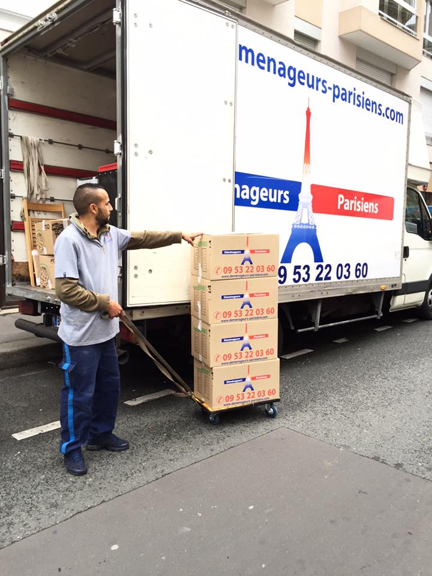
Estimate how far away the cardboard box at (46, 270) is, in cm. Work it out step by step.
Edges: (46, 255), (46, 288)
Physical span ≈ 32.0 cm
Apparent span = 288 − 255 = 33 px
Focal length ≈ 490 px
Depth = focal length × physical span / apparent span = 490 × 32.0 / 33 = 475.2 cm
